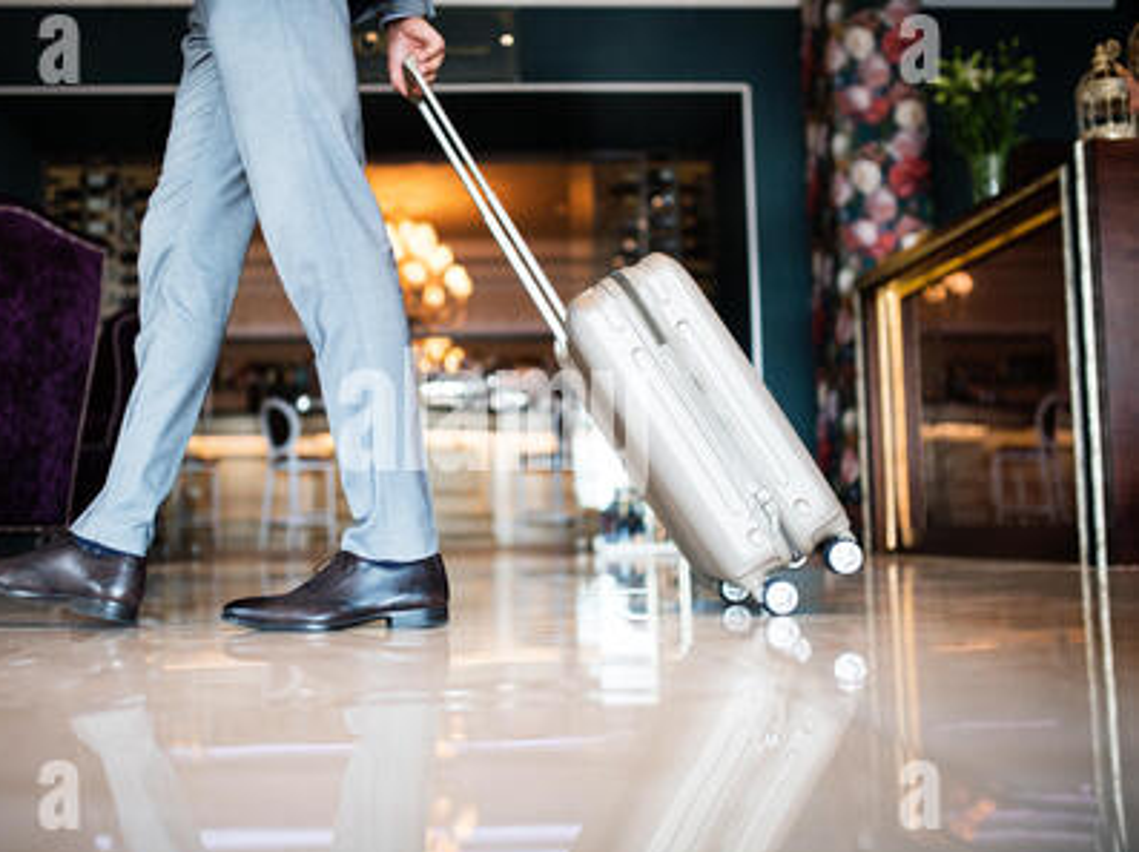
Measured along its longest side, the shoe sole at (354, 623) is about 0.31 meters.
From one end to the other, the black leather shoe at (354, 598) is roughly 0.30 meters.
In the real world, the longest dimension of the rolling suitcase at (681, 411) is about 0.98 meters.
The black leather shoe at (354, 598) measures 0.10 meters across.
